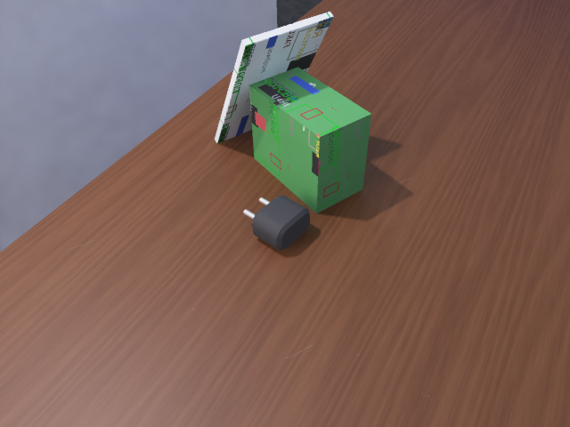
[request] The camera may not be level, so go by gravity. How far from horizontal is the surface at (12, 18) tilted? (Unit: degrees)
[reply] 90°
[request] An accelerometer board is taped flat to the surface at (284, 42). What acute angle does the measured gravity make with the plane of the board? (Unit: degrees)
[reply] 28°
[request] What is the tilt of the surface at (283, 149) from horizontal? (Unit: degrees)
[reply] 90°
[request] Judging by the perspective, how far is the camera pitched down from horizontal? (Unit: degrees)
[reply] 44°
